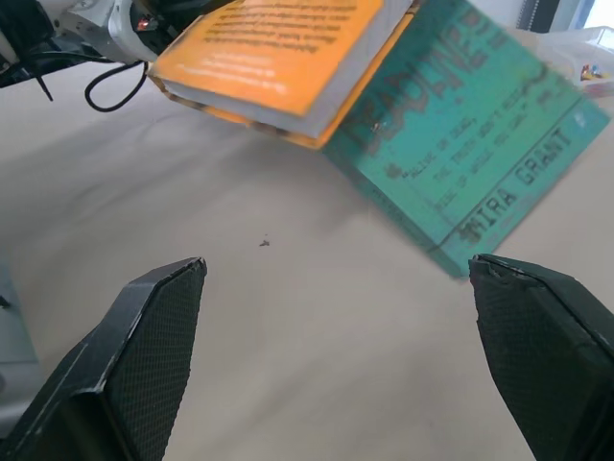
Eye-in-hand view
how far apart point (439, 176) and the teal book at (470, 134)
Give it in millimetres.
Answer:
40 mm
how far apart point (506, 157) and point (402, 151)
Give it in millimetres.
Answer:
79 mm
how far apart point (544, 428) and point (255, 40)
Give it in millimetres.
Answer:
251 mm
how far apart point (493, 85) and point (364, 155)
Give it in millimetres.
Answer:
112 mm
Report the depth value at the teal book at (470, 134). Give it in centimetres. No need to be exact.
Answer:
28 cm
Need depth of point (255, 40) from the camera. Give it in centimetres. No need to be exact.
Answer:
24 cm
